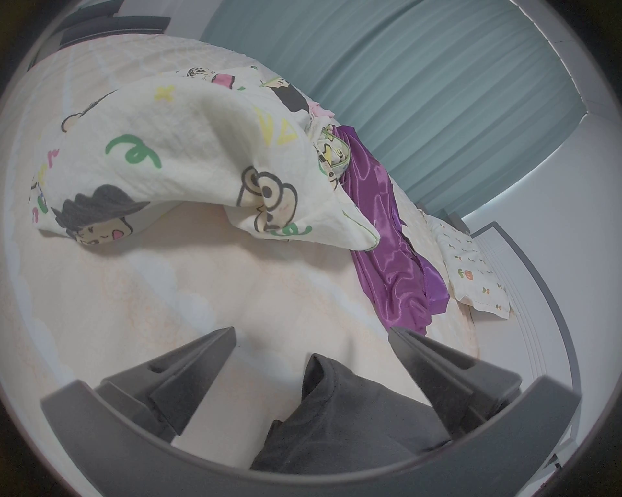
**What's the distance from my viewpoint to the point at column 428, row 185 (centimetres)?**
about 117.1 centimetres

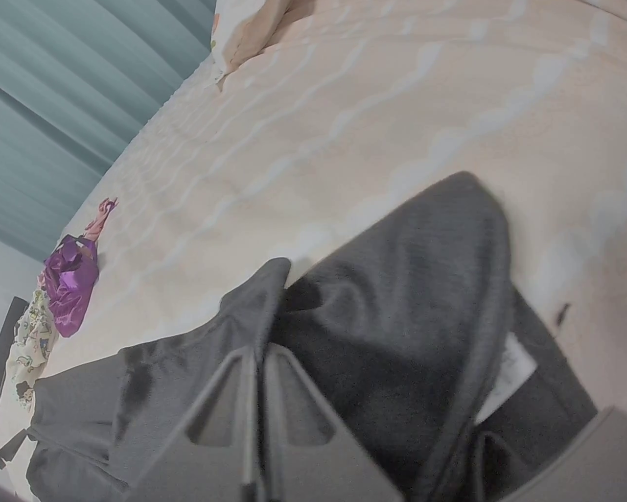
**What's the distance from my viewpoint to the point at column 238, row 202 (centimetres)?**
about 19.1 centimetres

